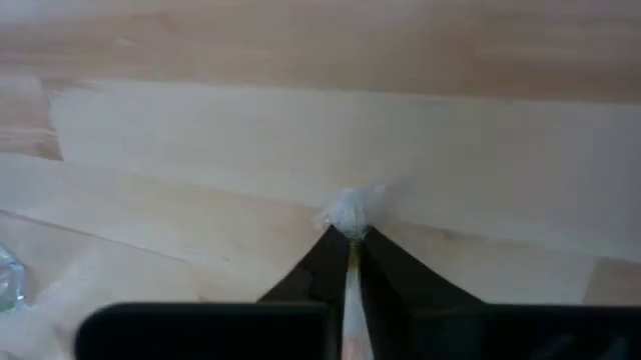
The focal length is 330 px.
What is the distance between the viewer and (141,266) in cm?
18.6

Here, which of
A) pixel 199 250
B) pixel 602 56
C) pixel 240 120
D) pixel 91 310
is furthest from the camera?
pixel 91 310

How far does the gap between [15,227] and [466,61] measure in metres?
0.305

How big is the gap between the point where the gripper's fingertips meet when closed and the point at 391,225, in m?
0.017

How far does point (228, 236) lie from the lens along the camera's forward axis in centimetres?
15.0

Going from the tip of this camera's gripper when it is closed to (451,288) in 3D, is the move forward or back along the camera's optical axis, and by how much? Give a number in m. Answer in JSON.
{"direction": "back", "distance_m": 0.046}

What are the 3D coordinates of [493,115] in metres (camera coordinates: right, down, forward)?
(0.049, -0.019, 0.093)

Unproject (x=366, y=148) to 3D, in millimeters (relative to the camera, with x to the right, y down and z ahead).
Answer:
(15, -11, 111)

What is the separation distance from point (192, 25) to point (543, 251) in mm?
143

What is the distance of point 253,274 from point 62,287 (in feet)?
0.594

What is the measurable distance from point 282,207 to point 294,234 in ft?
0.041

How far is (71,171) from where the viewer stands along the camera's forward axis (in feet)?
0.599

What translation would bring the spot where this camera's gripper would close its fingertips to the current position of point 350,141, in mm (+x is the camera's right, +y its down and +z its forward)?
(-1, -32, 3)

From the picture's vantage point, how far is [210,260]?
16.1 cm

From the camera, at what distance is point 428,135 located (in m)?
0.102

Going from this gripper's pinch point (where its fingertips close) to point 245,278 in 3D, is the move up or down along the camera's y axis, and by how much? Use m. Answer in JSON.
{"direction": "down", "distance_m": 0.028}

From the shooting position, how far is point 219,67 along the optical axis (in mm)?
123

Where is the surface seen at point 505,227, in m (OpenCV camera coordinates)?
(0.058, 0.014, 0.101)

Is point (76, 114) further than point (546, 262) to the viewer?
Yes

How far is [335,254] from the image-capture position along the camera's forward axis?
0.080 m

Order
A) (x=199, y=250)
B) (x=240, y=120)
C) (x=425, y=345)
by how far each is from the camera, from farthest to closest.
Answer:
(x=199, y=250) → (x=240, y=120) → (x=425, y=345)

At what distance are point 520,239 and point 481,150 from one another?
31mm

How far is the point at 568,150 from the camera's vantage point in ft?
0.290

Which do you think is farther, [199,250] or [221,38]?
[199,250]

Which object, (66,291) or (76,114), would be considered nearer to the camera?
(76,114)

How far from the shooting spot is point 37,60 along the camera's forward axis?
0.162 m

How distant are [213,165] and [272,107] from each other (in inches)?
1.59
